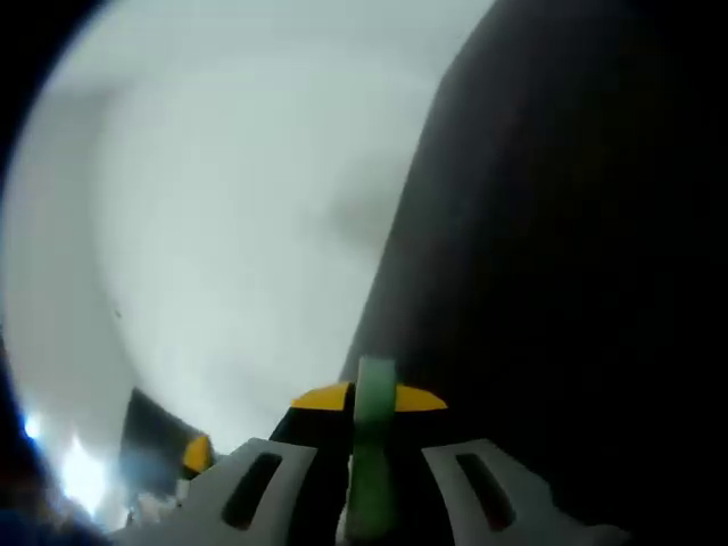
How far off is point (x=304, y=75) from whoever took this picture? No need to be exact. It's roughly 493mm from the lens.
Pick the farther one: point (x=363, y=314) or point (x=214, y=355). point (x=214, y=355)
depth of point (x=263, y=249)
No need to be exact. It's 729mm away.
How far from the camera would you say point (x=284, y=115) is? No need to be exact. 550mm from the camera.
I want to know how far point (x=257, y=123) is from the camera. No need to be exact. The depth is 557mm.
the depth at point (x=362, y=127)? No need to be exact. Close to 569mm.
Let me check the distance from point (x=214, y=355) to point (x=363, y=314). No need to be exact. Just about 793mm.
